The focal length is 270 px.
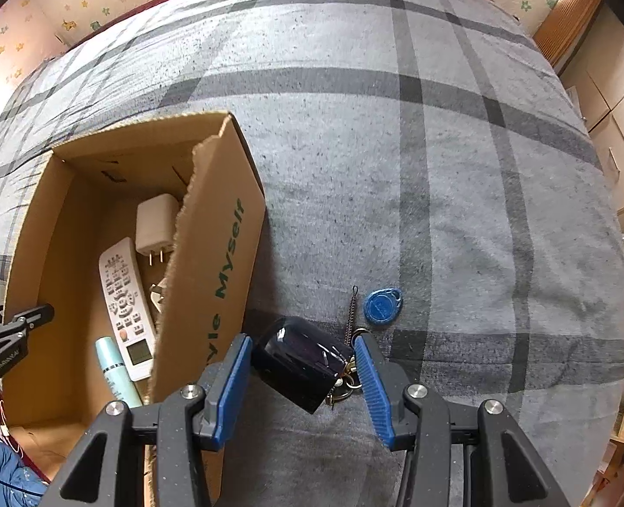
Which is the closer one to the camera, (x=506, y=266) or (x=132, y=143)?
(x=132, y=143)

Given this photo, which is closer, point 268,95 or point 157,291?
point 157,291

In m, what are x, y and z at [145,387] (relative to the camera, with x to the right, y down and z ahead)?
(-0.158, 0.126, 0.196)

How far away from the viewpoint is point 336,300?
21.0cm

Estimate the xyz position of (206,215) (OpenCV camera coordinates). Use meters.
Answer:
(-0.055, -0.020, 0.132)

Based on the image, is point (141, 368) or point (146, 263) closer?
point (141, 368)

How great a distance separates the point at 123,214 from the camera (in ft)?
0.816

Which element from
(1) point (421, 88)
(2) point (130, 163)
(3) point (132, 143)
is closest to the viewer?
(3) point (132, 143)

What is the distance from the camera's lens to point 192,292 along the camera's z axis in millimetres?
128

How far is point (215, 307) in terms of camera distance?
0.155m

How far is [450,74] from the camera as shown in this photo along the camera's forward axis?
27.1 cm

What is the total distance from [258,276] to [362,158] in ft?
0.476

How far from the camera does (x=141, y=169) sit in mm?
198

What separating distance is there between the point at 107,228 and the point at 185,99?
0.196m

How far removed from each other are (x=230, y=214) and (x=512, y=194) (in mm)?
268

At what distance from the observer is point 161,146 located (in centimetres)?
16.4

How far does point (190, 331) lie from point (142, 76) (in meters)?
0.488

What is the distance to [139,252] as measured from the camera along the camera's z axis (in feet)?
0.710

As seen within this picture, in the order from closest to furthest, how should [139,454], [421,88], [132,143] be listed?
[139,454] < [132,143] < [421,88]

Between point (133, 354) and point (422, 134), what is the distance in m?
0.355

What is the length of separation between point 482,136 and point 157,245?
0.357 meters

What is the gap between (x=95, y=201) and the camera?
234 millimetres

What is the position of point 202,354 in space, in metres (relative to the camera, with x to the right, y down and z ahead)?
(-0.065, 0.059, 0.142)
